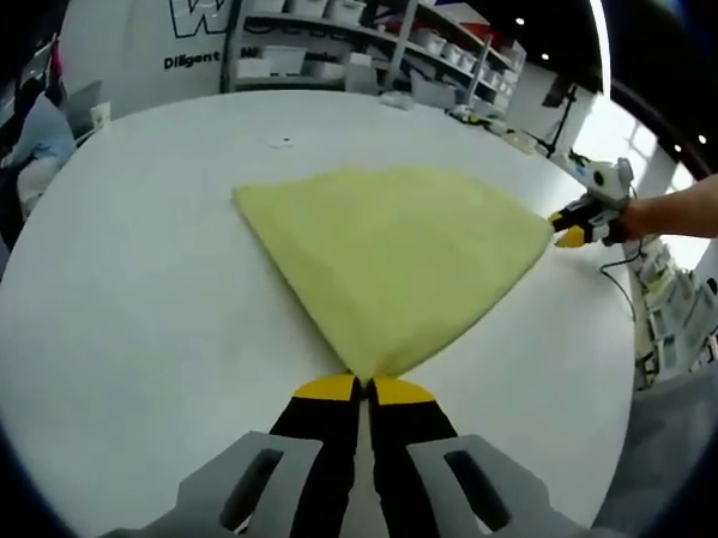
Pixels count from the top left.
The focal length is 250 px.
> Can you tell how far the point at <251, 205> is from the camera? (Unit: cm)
around 21.1 centimetres
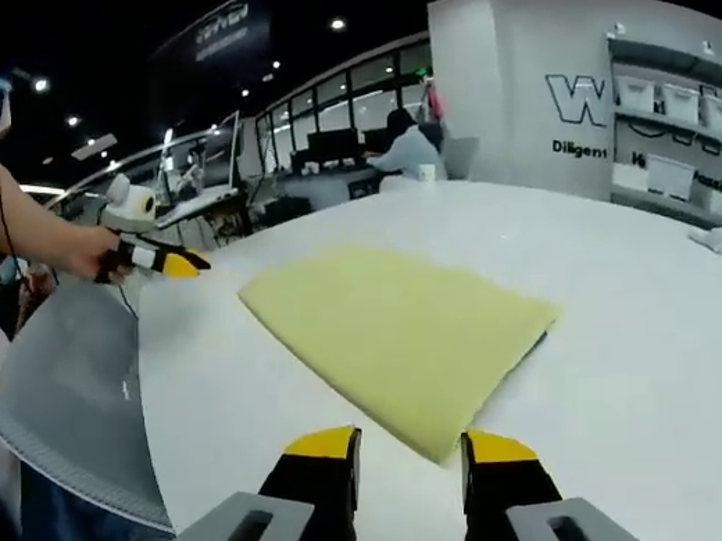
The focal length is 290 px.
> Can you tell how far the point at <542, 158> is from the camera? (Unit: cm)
around 212.6 centimetres
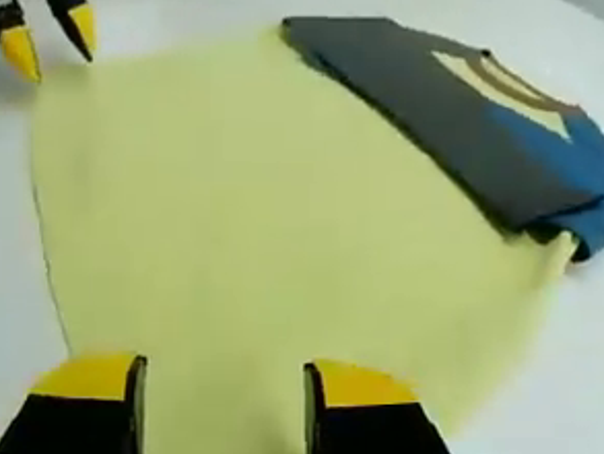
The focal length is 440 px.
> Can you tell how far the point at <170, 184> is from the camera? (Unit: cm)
around 23.0 centimetres
